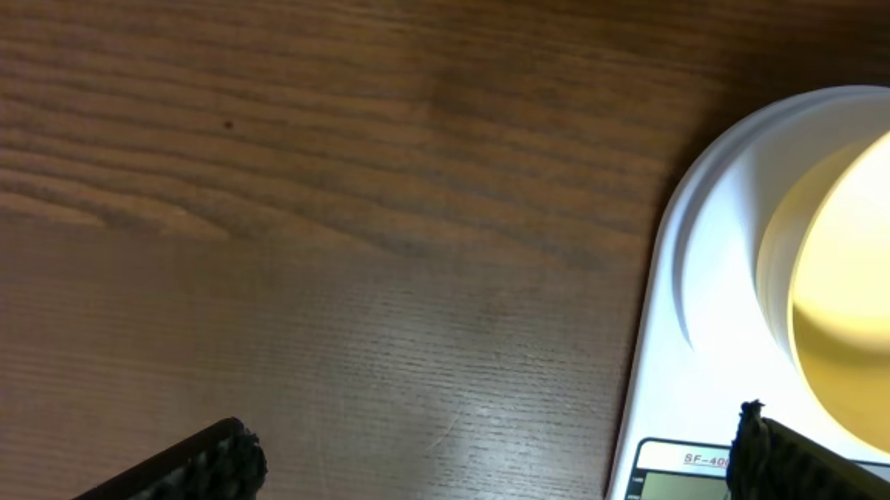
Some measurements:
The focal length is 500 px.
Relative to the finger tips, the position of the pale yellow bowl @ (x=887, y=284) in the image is higher.
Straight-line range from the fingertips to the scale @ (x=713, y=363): 6.1 inches.
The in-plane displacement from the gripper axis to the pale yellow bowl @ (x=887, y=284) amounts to 6.4 inches to the right and 0.9 inches down.
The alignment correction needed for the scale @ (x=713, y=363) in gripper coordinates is 3.8 inches to the right and 2.3 inches down.
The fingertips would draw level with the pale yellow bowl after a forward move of 4.4 inches.
